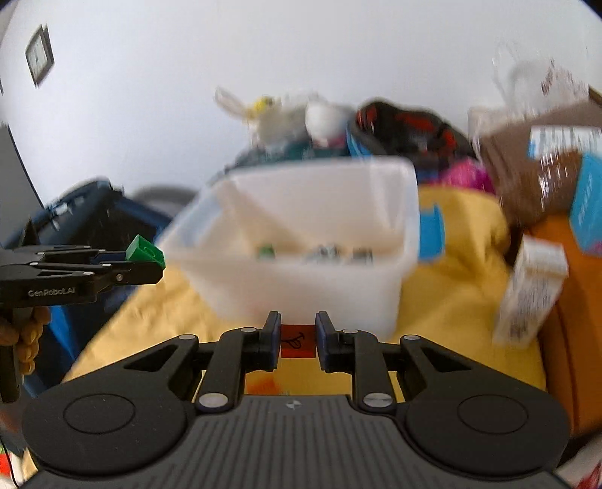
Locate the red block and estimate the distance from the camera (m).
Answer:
(298, 341), 0.126 m

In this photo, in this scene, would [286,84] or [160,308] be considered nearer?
[160,308]

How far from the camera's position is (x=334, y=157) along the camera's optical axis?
1.709ft

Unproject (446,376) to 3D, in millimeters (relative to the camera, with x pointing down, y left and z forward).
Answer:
(32, -38, 61)

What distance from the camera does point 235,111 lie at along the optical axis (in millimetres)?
475

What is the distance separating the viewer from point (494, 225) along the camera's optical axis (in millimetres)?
281

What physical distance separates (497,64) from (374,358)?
25.37 inches

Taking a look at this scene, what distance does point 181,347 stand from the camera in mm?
80

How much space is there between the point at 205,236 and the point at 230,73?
0.52 meters

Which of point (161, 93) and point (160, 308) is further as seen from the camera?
point (161, 93)

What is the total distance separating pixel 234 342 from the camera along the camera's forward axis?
0.282 ft

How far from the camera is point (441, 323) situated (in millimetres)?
288

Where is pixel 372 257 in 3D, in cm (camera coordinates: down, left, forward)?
(0.5, -10.1, 39.1)

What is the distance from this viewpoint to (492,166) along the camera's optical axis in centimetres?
33.0

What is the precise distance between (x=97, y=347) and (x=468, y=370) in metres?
0.49

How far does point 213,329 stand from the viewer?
0.36 metres

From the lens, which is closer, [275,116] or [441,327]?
[441,327]

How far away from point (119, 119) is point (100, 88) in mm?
160
